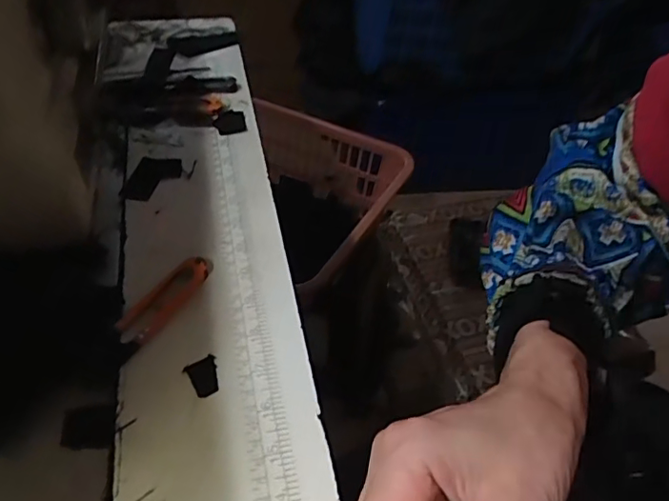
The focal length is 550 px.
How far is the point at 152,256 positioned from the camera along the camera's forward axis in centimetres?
37.1

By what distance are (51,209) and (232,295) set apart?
0.124m

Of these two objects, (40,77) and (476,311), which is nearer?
(40,77)

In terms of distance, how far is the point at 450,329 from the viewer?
66.1 cm

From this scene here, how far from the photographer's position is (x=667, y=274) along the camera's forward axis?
329mm

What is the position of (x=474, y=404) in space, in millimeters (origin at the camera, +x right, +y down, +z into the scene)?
(58, 63, 225)

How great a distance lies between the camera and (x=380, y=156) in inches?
36.91

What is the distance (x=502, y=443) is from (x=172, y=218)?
0.931 feet

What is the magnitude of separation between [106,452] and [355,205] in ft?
2.546

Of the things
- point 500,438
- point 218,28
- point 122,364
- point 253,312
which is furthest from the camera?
point 218,28

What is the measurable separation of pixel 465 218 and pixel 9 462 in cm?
63.5

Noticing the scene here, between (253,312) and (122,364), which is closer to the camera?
(122,364)

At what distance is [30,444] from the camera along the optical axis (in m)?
0.282

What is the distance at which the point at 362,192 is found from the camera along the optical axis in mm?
1001

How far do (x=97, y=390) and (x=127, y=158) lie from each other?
212mm

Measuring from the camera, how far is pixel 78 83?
0.360 meters

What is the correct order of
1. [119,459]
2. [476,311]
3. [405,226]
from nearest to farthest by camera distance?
[119,459], [476,311], [405,226]

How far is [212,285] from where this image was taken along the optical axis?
1.181 feet

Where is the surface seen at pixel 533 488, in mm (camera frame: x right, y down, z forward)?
(72, 86, 198)

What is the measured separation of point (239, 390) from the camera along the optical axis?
0.311 metres

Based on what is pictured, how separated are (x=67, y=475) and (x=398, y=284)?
58.7 cm

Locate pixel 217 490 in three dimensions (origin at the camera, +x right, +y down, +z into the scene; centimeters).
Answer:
(-5.8, 11.9, 27.1)

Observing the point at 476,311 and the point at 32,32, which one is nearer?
the point at 32,32
